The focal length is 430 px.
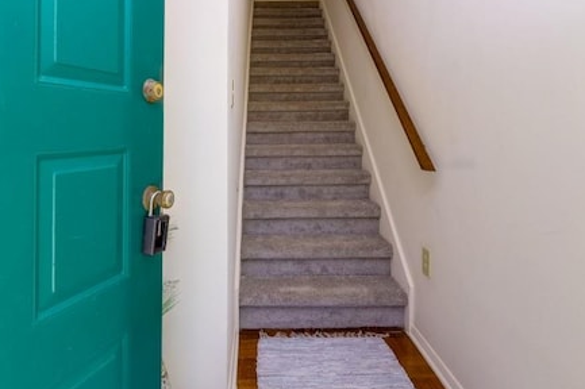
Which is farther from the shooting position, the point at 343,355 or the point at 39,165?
the point at 343,355

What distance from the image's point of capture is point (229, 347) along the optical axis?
162 cm

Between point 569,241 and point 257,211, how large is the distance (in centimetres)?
172

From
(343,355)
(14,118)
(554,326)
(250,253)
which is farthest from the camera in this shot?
(250,253)

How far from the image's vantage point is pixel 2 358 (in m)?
0.60

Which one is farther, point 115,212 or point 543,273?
point 543,273

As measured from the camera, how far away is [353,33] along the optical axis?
3247 millimetres

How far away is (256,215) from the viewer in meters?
2.55

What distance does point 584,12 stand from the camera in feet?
3.36

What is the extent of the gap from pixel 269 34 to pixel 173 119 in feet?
10.4

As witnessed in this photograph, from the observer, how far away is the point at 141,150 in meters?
0.90

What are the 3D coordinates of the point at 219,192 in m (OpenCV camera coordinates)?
(-0.26, -0.01, 1.49)

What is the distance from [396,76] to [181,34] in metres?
1.29

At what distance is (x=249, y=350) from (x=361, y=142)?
64.3 inches

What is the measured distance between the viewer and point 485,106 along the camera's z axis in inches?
56.8

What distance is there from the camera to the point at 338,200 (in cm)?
278

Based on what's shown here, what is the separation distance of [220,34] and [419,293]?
1469 mm

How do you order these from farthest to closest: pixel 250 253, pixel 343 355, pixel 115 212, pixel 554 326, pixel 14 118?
pixel 250 253 → pixel 343 355 → pixel 554 326 → pixel 115 212 → pixel 14 118

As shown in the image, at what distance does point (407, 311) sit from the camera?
219 centimetres

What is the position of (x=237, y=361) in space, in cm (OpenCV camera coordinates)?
(-24, 71, 188)

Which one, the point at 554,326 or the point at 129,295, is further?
the point at 554,326

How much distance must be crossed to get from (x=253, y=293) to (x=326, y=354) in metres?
0.46

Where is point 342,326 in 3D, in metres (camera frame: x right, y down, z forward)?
(0.24, 0.65, 2.21)
